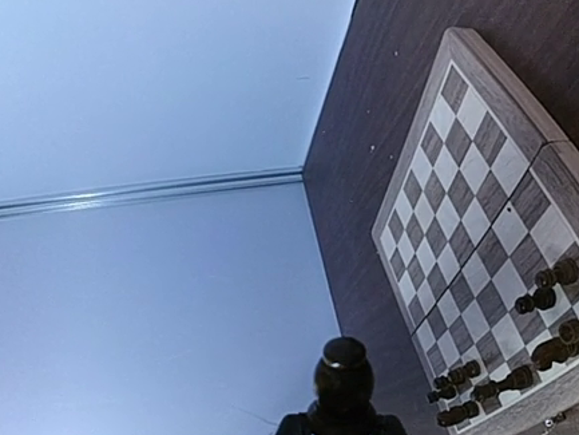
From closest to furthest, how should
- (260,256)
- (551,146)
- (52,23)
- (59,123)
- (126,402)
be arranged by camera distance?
(551,146) < (52,23) < (59,123) < (126,402) < (260,256)

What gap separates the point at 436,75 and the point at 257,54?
1.253 ft

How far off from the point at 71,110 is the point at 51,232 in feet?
1.07

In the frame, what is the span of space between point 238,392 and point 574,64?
77.5cm

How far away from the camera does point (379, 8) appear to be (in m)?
0.50

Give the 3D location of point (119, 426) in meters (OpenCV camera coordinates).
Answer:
(-0.326, 0.393, 0.757)

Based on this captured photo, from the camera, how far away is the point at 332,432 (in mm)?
84

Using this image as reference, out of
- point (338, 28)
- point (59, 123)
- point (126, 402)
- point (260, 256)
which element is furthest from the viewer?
point (260, 256)

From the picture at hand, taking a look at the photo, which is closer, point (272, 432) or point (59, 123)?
point (59, 123)

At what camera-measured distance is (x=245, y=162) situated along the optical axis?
37.52 inches

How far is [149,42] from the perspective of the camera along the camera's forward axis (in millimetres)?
611

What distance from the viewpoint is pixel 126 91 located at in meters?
0.70

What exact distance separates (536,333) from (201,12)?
22.03 inches

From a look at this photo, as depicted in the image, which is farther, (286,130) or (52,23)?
(286,130)

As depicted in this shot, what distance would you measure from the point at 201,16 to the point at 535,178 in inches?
19.83

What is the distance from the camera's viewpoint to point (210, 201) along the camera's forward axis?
986 millimetres

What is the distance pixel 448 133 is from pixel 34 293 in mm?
855

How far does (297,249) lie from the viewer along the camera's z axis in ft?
3.15

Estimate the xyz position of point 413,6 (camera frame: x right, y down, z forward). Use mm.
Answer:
(126, -218, 419)

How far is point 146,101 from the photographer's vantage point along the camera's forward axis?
727 mm

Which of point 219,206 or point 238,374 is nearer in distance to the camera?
point 238,374

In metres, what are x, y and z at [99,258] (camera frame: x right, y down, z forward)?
(-0.399, 0.089, 0.895)

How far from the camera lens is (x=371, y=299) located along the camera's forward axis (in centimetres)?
65.2
